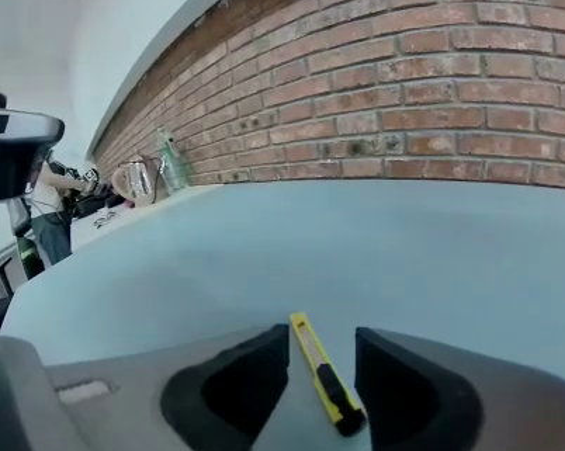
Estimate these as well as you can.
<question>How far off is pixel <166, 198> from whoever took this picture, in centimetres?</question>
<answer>88.1 cm.</answer>
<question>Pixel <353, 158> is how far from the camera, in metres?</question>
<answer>0.531 m.</answer>
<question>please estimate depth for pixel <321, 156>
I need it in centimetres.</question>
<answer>58.9 cm.</answer>
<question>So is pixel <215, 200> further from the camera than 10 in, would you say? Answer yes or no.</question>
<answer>Yes.</answer>
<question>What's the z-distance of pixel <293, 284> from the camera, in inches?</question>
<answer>9.0 in.</answer>
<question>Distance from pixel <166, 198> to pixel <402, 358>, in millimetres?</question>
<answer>993 mm.</answer>
